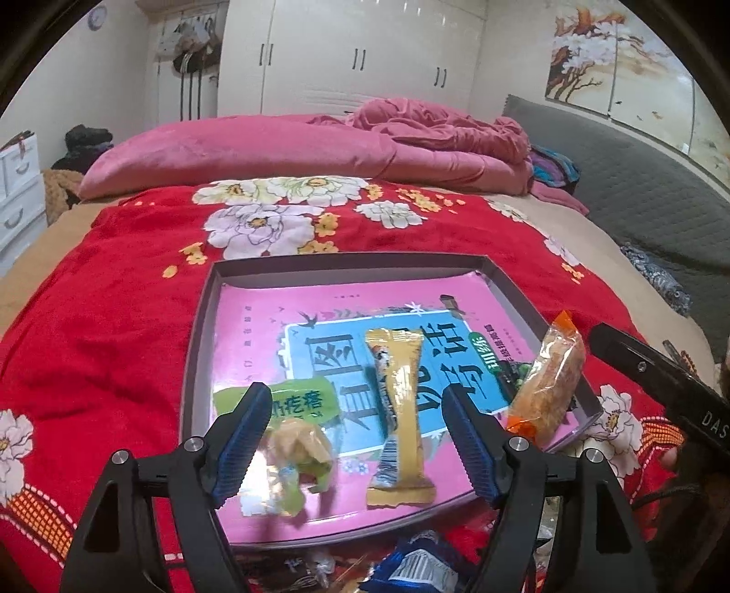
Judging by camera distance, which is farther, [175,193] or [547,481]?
[175,193]

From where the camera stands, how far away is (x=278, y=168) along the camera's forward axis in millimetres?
489

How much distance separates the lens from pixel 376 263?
284mm

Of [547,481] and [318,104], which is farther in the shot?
[318,104]

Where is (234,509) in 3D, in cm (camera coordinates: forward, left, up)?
(11.9, 7.0, -11.1)

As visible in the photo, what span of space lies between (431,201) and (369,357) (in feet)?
1.28

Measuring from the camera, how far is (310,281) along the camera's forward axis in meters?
0.27

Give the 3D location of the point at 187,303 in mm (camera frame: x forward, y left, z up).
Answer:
(225, 158, 9)

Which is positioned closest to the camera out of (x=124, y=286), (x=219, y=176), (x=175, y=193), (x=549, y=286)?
(x=124, y=286)

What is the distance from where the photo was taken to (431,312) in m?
0.27

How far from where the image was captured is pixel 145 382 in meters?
0.16

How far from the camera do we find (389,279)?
11.45 inches

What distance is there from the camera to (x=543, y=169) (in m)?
1.10

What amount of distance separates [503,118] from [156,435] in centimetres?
132.6

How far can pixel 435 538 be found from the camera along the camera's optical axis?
0.11 metres

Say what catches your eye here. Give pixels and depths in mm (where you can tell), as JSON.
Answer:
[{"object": "grey headboard", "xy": [639, 182]}, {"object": "shallow grey tray", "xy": [200, 346], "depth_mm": 178}, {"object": "orange packet", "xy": [547, 378], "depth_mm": 162}, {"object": "long yellow packet", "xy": [402, 410], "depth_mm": 151}, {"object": "green-wrapped snack", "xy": [297, 451], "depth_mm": 129}]

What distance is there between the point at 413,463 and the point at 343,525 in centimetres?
5.4

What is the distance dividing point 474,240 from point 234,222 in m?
0.34
